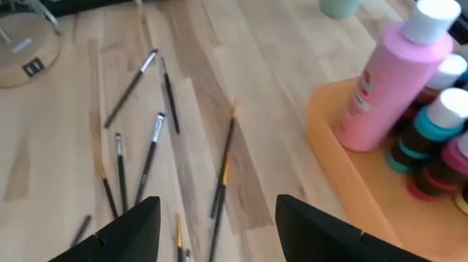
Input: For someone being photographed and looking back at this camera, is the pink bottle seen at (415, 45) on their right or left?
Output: left
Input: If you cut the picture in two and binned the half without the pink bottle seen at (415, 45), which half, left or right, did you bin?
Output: left
